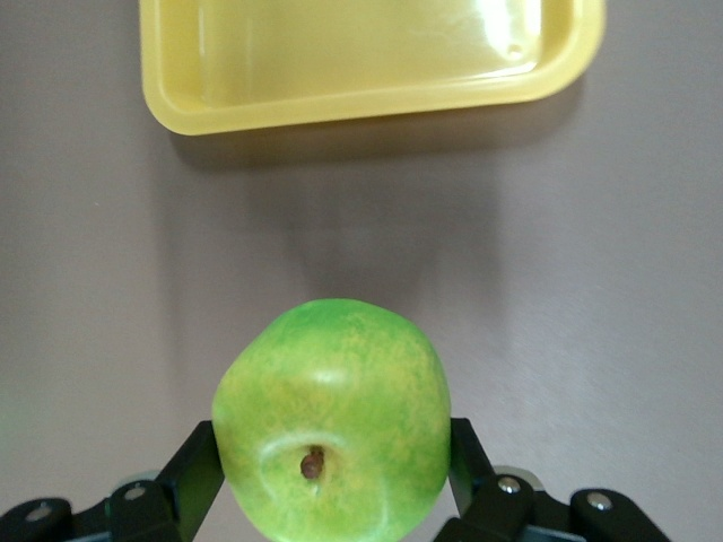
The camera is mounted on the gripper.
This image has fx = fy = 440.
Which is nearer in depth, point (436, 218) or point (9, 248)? point (436, 218)
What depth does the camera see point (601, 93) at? 0.240 m
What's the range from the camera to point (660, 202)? 0.234 m
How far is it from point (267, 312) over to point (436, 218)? 0.125 m
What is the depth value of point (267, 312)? 0.289 m
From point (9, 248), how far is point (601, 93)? 0.431 m
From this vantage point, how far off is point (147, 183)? 0.311 m
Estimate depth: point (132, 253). 0.314 m
